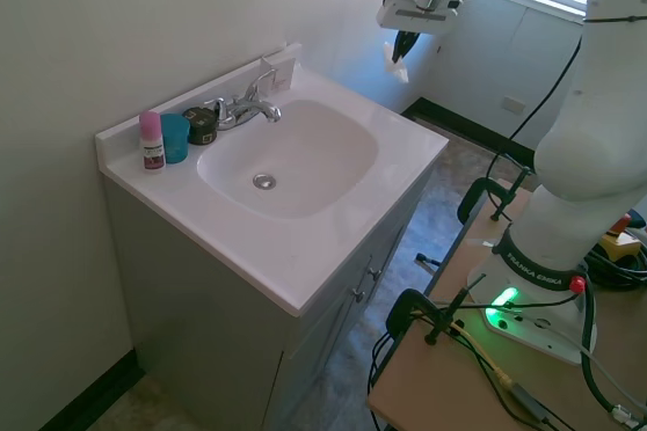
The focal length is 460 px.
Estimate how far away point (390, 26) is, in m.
1.121
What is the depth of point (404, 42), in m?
1.173
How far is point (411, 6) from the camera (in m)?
1.091
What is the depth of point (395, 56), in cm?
120.1
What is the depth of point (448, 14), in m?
1.124
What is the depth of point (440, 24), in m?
1.146
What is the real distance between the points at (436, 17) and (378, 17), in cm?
15.2
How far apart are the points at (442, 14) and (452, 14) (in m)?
0.024
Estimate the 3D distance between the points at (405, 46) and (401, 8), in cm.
11.7
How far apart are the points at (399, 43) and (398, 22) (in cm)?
6.7
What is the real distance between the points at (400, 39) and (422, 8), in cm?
9.7
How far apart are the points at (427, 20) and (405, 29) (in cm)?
5.7
